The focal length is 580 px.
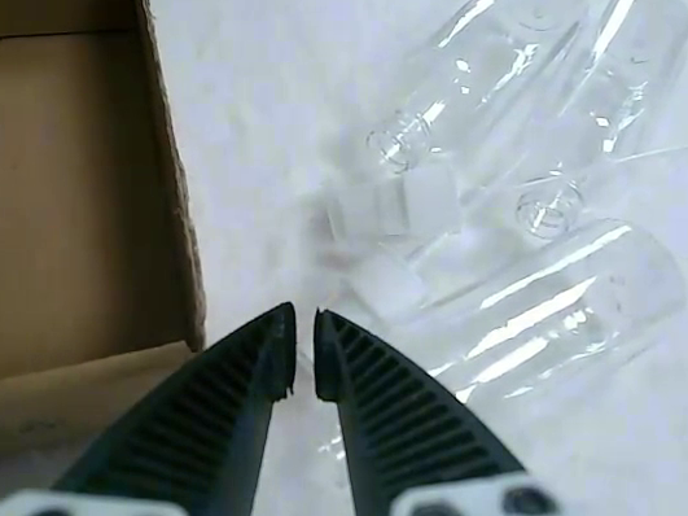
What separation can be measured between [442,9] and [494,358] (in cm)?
18.2

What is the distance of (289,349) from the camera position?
0.13 meters

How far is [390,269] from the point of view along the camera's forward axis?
0.19 metres

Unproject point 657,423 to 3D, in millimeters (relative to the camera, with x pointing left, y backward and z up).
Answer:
(-107, -200, -56)

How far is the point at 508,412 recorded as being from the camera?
19.5 cm

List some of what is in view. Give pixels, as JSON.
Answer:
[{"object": "box wall", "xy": [170, 158]}]

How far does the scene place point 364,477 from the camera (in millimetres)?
93

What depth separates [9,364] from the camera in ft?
0.59

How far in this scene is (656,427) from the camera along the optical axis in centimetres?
20.0

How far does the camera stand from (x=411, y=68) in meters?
0.27

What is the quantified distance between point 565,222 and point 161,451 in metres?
0.18

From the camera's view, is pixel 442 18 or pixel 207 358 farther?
pixel 442 18

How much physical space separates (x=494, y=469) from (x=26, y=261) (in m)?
0.17

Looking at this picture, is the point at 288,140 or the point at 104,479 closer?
the point at 104,479

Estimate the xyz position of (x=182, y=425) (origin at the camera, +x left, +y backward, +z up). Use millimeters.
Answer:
(26, -96, -27)

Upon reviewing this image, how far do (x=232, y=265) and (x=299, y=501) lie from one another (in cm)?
8.2

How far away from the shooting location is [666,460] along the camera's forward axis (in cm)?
19.4

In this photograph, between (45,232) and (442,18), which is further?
(442,18)
